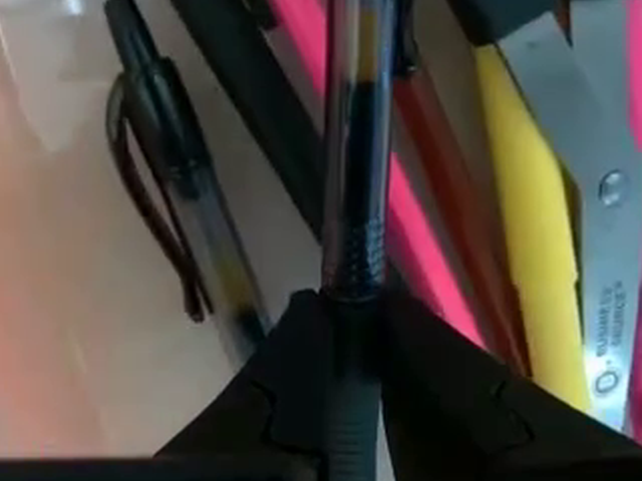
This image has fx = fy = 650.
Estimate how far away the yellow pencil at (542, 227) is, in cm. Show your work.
Real span ≈ 1.2 cm
Edges: (503, 234), (573, 222)
Span in the image = √((573 − 503)² + (234 − 222)²) = 71 px
Depth = focal length × real span / span in the image = 650 × 1.2 / 71 = 11.0 cm
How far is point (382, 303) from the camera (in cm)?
9.6
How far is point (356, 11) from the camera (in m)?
0.084
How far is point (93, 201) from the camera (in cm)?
10.8
